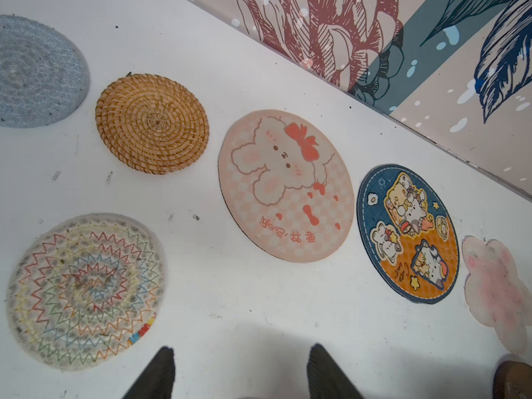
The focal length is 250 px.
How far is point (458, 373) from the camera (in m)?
0.30
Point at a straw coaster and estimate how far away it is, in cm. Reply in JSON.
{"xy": [150, 116], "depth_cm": 24.9}
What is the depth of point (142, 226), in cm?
22.0
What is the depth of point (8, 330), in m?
0.17
